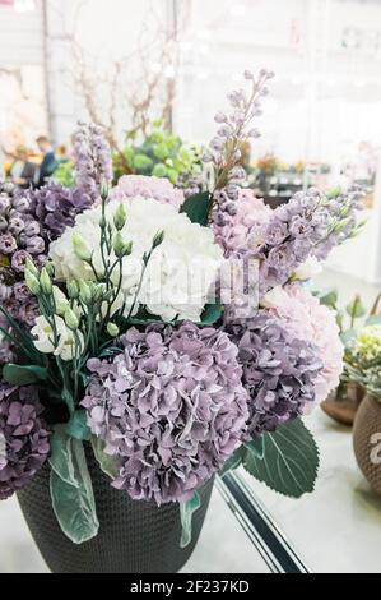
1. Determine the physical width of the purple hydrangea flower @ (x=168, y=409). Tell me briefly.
0.174 metres or so.
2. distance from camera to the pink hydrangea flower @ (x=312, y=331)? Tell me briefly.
Estimated at 0.906 metres.
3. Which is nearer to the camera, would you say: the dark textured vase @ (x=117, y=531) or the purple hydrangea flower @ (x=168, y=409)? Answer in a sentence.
The purple hydrangea flower is the nearer one.
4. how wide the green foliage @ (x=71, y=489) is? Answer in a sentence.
It measures about 0.043 metres.
